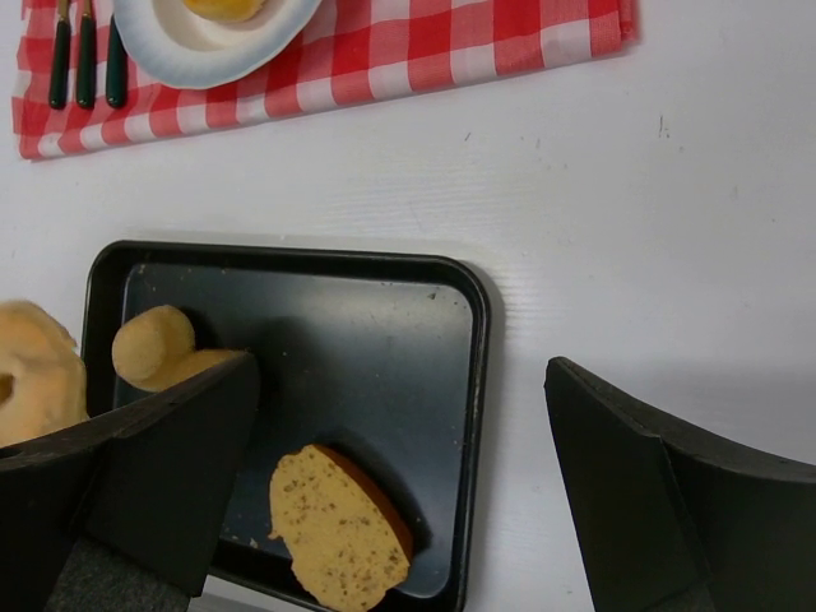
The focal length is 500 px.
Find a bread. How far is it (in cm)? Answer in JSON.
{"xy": [347, 538], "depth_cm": 32.1}
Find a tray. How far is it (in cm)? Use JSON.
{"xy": [366, 343], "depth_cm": 34.6}
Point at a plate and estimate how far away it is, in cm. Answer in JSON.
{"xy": [188, 51], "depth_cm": 36.8}
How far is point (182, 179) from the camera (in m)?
0.411
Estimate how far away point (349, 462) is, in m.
0.346
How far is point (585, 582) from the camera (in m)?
0.295
